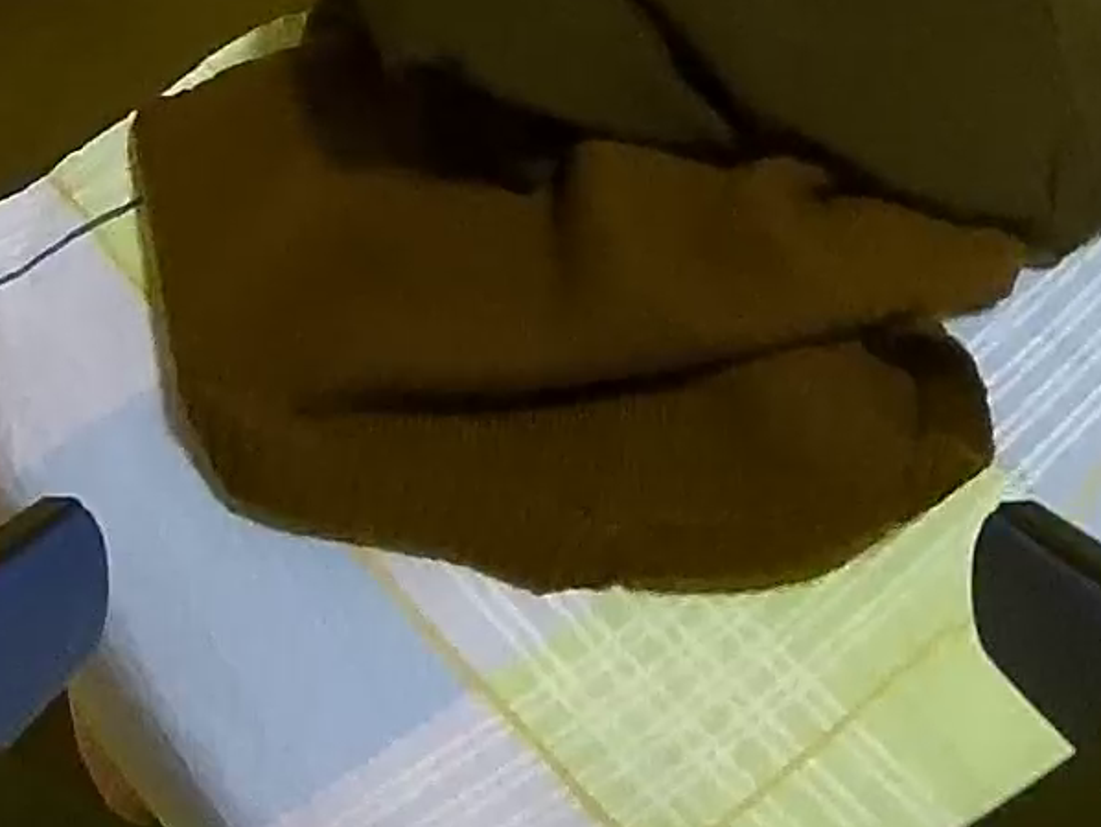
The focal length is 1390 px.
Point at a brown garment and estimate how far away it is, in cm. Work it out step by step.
Position in the image: (676, 371)
Edges: (148, 236), (986, 461)
Apparent size = sqrt((986 - 148)^2 + (461 - 236)^2) = 868 px
Physical size ≈ 27.2 cm
Distance = focal length * physical size / apparent size = 1390 * 27.2 / 868 = 43.6 cm
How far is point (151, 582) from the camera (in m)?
0.395
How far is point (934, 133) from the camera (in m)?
0.439
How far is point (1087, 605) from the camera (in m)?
0.114
